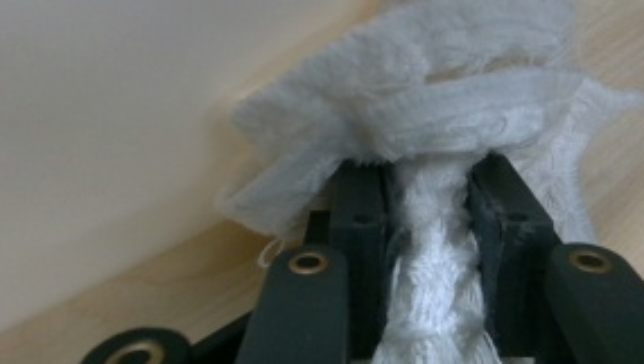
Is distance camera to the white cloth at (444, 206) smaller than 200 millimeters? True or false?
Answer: True
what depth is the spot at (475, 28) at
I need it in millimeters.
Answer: 85 millimeters
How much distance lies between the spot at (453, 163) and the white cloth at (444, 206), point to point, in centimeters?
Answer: 0.9 centimeters
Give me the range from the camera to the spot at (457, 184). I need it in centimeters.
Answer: 8.9 centimeters
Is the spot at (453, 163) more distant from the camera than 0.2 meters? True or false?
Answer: False
